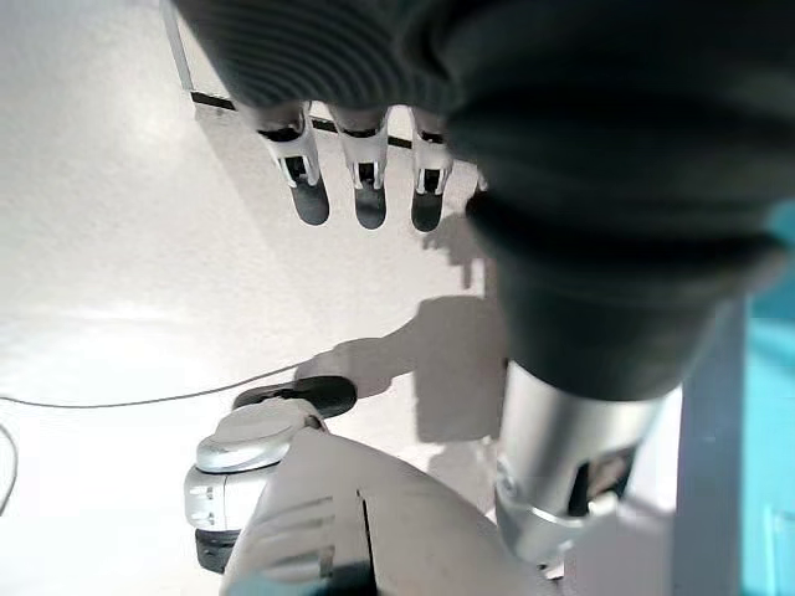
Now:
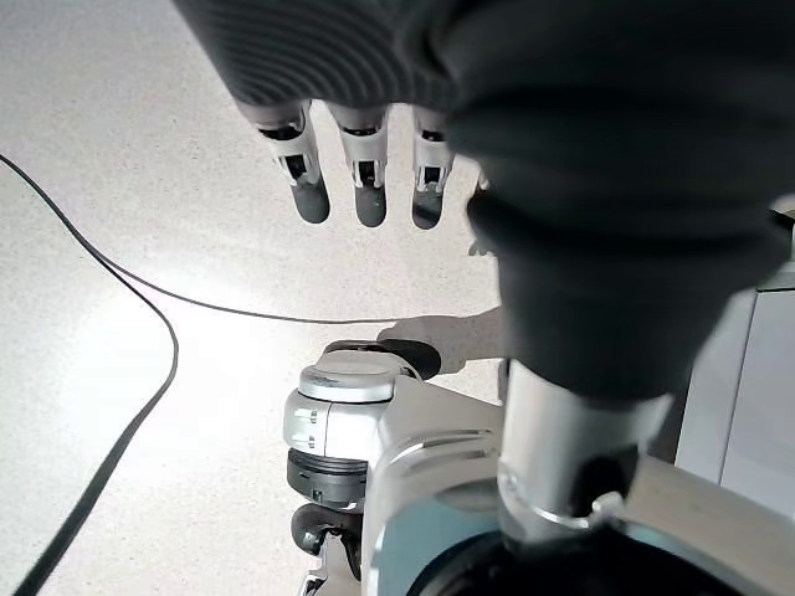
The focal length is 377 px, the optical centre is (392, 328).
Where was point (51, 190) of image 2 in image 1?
out of view
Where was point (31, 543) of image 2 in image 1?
out of view
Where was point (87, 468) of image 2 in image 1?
out of view
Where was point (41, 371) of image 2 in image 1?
out of view
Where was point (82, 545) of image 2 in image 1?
out of view
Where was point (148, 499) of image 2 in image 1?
out of view
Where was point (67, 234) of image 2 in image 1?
out of view
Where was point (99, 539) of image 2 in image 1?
out of view
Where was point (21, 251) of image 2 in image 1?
out of view
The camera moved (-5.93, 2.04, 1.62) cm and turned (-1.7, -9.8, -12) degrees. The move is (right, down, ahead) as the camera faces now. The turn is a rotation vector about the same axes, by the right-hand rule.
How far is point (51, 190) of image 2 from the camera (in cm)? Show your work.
Same point in image 1: out of view, so can't triangulate
Depth ≈ 57.2 cm
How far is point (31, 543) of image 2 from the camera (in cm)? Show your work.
Same point in image 1: out of view, so can't triangulate
Depth ≈ 58.9 cm
